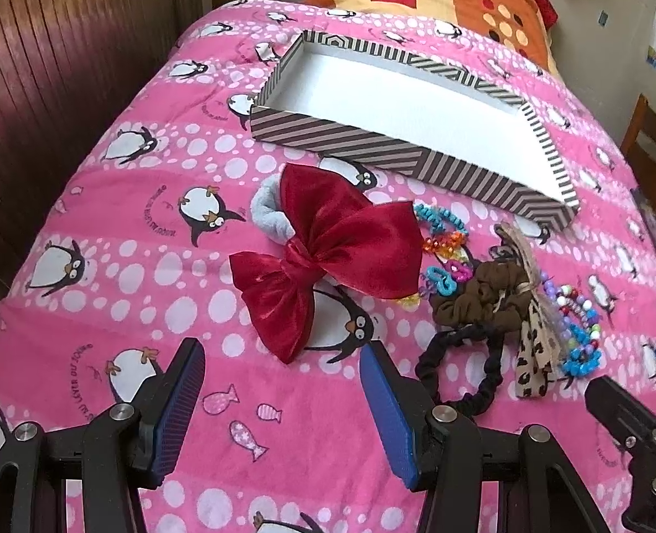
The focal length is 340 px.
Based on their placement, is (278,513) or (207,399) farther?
(207,399)

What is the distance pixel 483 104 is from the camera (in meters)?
0.411

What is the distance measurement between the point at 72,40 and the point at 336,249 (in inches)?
17.46

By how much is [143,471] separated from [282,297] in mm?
127

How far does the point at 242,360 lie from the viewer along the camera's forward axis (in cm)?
18.3

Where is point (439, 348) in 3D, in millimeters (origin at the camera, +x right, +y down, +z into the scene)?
(69, 49, 198)

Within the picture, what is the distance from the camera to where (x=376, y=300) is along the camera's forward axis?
21.9cm

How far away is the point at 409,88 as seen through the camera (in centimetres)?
38.7

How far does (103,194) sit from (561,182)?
0.447 m

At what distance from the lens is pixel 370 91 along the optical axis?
1.189 ft

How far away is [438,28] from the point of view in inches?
18.54

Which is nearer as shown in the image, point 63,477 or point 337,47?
point 63,477

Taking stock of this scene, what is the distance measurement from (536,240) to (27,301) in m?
0.425

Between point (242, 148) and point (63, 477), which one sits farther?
point (242, 148)

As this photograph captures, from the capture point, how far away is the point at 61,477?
53 millimetres

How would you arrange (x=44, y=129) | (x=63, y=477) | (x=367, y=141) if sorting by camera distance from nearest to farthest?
1. (x=63, y=477)
2. (x=367, y=141)
3. (x=44, y=129)

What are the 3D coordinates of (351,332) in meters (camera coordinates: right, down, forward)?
(0.015, 0.040, 0.205)

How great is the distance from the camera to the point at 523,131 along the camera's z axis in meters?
0.379

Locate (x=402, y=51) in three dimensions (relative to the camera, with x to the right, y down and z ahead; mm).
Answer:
(108, -280, 380)

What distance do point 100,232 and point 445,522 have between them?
10.07 inches

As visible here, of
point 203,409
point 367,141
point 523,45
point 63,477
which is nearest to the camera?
point 63,477

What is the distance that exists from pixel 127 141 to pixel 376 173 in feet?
0.741

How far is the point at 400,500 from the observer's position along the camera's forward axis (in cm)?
15.5
